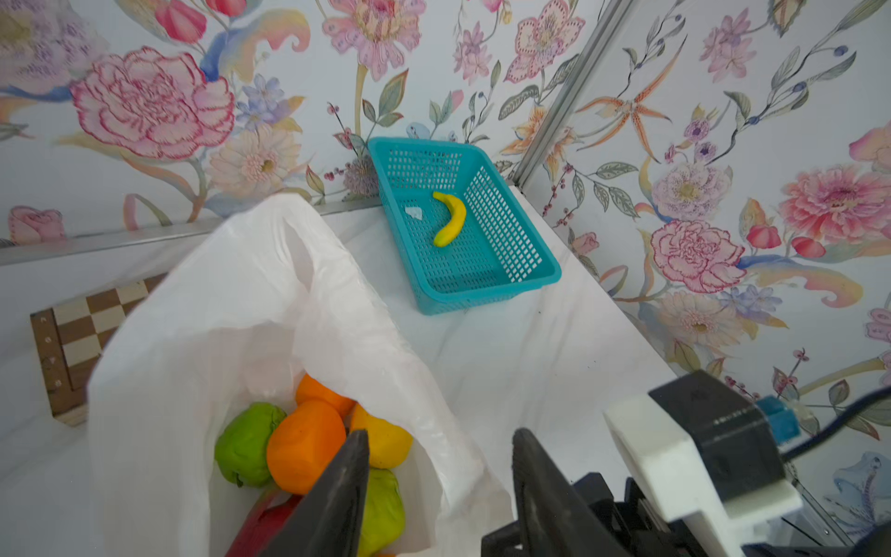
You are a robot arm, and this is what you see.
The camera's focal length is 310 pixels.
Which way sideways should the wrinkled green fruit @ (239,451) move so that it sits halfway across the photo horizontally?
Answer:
Right
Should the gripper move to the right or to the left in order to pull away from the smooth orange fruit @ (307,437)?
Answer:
Right
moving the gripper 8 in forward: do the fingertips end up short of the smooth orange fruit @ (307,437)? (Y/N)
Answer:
N
